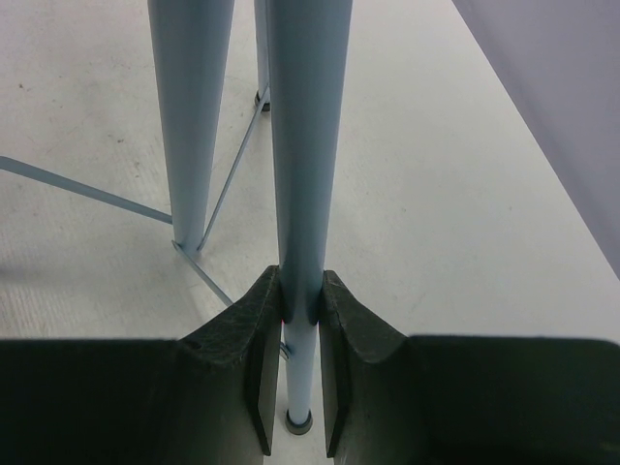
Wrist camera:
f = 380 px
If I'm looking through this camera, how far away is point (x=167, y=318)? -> 27.8cm.
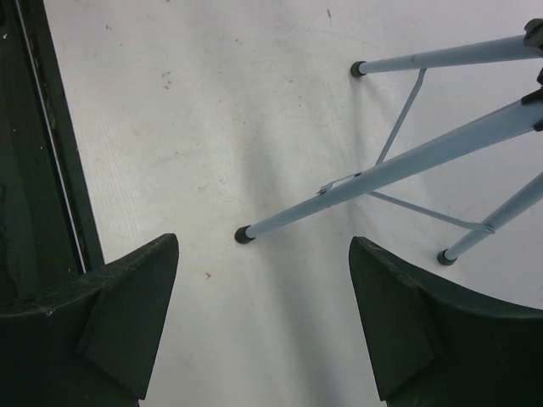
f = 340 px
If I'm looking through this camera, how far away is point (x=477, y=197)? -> 44.7cm.
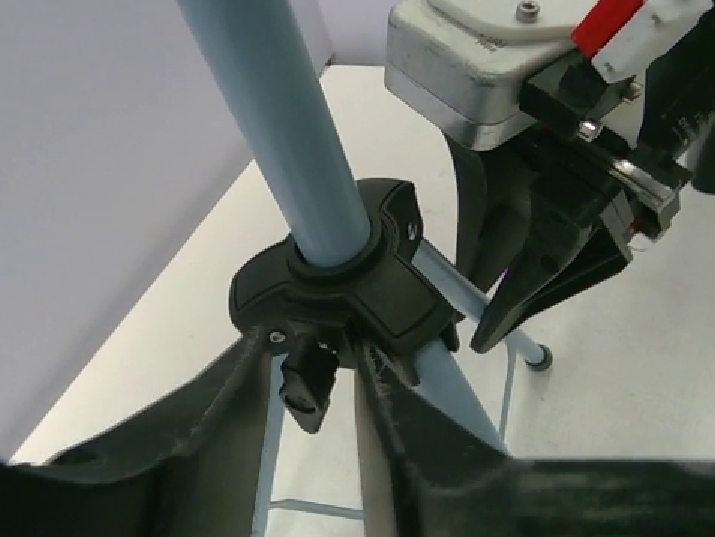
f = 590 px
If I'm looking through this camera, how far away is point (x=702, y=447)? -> 37.9cm.
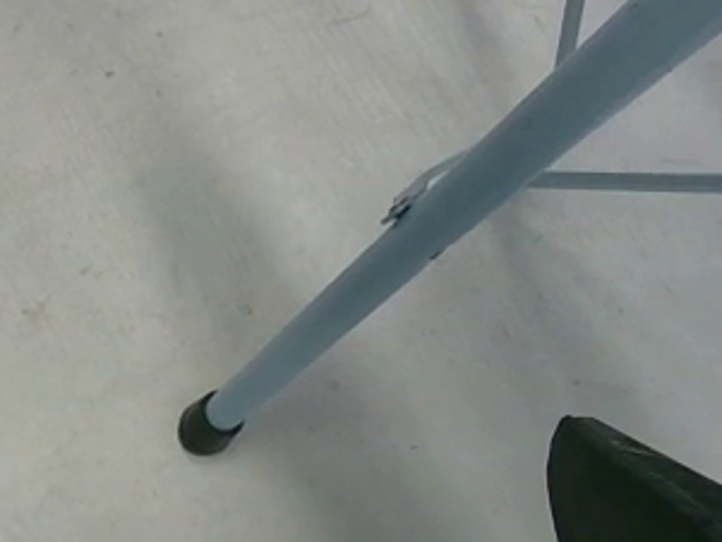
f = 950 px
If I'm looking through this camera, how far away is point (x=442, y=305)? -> 36.8cm.
